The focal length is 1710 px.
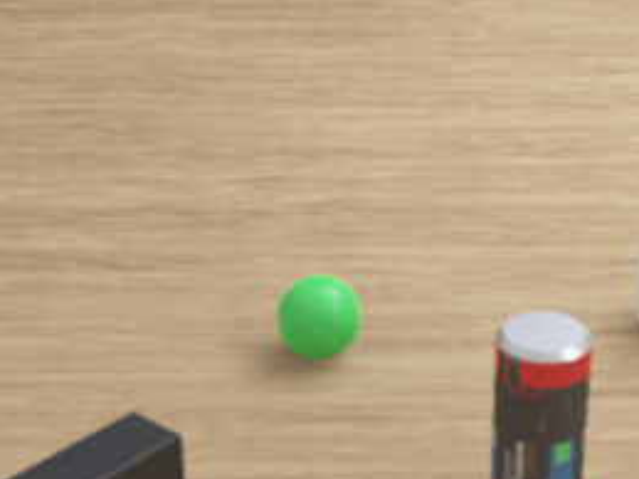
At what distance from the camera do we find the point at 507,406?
922 mm

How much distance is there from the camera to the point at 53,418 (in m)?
1.105

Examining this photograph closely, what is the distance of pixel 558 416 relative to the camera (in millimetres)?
914

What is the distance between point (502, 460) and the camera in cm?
94.0
